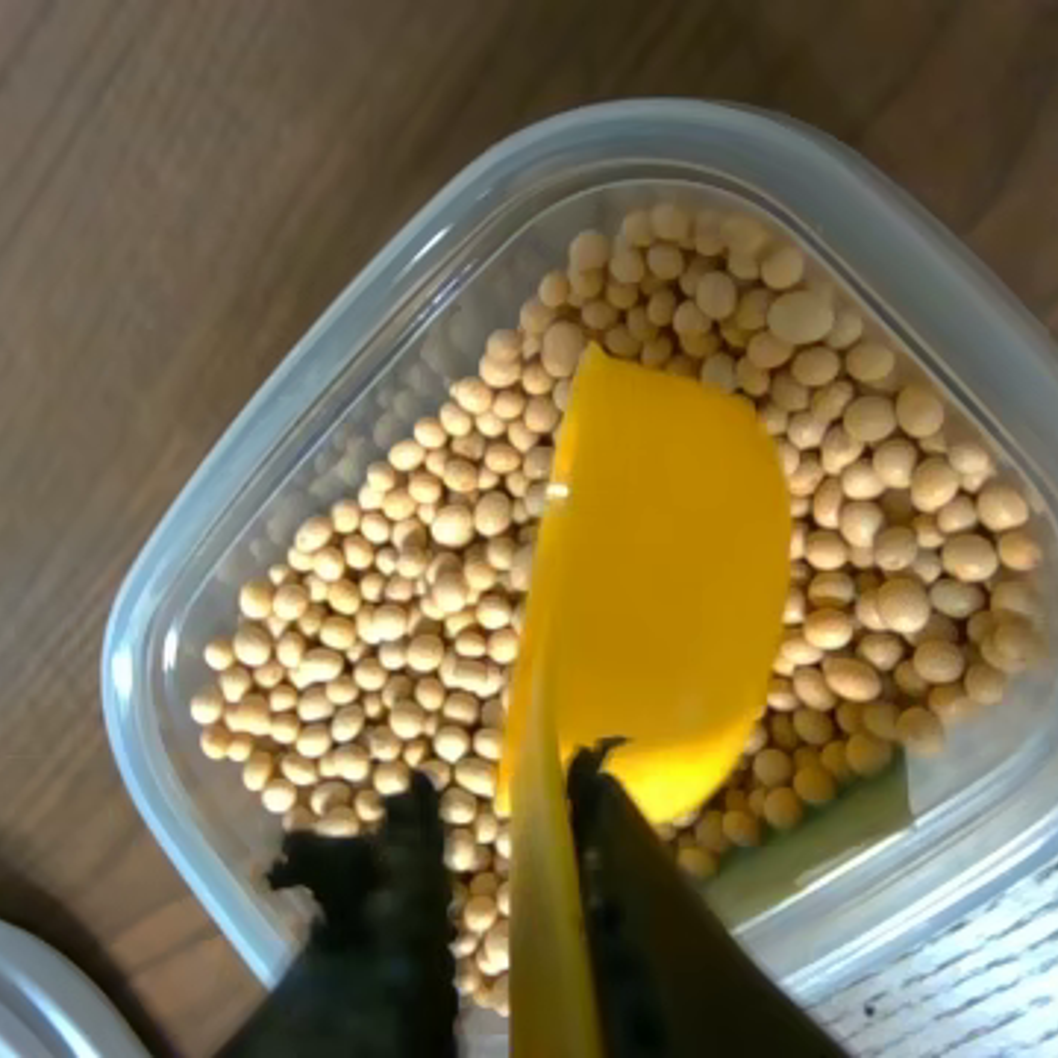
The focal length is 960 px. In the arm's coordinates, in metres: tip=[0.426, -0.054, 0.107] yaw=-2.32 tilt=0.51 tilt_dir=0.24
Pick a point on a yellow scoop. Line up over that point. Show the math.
Yellow scoop: at (656, 574)
Spot straight below the gripper: (717, 610)
Offset right in the image ~ 0.008 m (measured in the arm's xy plane; from this camera angle, the point appears left of the landing spot)
Offset up in the image ~ 0.024 m
Image right, in the arm's axes = (cos(yaw), sin(yaw)) = (cos(-2.32), sin(-2.32)) = (-0.681, -0.732)
Image up, in the arm's axes = (-sin(yaw), cos(yaw)) = (0.732, -0.681)
Move = offset right * image right + offset up * image up = 0.008 * (-0.681, -0.732) + 0.024 * (0.732, -0.681) = (0.012, -0.022) m
Target = tip + move = (0.426, -0.054) + (0.012, -0.022) = (0.438, -0.076) m
Length of the move = sqrt(0.012**2 + (-0.022)**2) = 0.025 m
Lined up before moving (within 0.02 m)? 0.025 >= 0.02, so no
